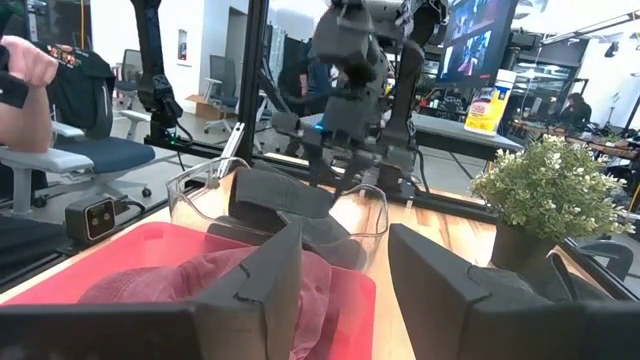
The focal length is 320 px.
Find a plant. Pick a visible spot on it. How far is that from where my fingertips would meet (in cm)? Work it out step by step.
Where the fingertips would meet: pixel (347, 236), depth ≈ 10.9 cm
Plant: pixel (545, 188), depth ≈ 43.7 cm
Forward = object depth − fingertip depth = 43.7 − 10.9 = 32.8 cm
Right of the fingertips ≈ 30.2 cm
Down from the fingertips ≈ -0.9 cm
Distance = √(forward² + right² + down²) = √(32.8² + 30.2² + (-0.9)²) = 44.6 cm
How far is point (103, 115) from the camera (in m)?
2.21
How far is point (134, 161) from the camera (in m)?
2.15
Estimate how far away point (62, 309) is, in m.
0.03
